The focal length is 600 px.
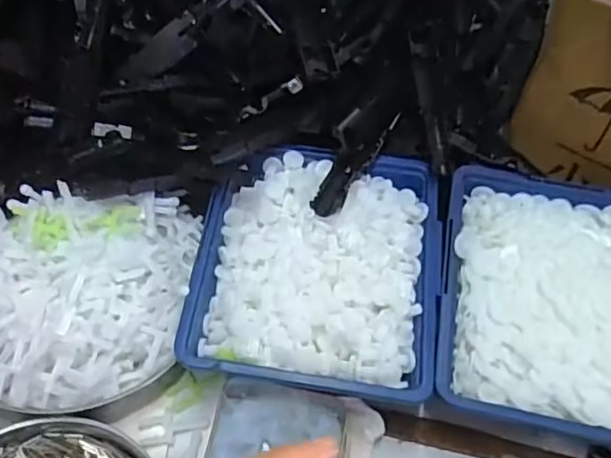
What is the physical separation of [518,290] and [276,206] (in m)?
0.154

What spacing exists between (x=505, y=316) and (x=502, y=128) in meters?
0.169

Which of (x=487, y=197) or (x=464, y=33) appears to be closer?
(x=487, y=197)

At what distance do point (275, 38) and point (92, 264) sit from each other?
195 mm

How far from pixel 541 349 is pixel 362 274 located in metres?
0.107

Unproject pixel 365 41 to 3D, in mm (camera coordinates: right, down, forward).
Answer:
(42, -134, 431)

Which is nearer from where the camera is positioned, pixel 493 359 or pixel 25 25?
pixel 493 359

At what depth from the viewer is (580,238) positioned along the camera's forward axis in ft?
1.230

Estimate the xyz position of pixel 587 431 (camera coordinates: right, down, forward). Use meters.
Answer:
(0.145, 0.105, 0.319)

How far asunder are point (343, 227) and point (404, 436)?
13.2 cm

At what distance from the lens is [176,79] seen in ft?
1.343

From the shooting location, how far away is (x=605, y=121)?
0.410 metres

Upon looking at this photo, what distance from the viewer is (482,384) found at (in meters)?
0.337

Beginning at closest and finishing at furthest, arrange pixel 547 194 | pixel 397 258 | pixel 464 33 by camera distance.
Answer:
pixel 397 258
pixel 547 194
pixel 464 33

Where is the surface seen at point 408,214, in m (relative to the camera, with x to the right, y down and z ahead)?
(0.066, -0.010, 0.392)

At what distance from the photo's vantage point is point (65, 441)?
332 millimetres

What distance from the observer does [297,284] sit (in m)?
0.350

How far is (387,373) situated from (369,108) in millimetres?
171

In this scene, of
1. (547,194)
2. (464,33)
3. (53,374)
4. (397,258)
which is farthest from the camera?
(464,33)

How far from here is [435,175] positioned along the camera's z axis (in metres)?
0.400

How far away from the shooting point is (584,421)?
323 mm

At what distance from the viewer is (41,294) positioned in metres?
0.347

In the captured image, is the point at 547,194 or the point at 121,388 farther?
the point at 547,194
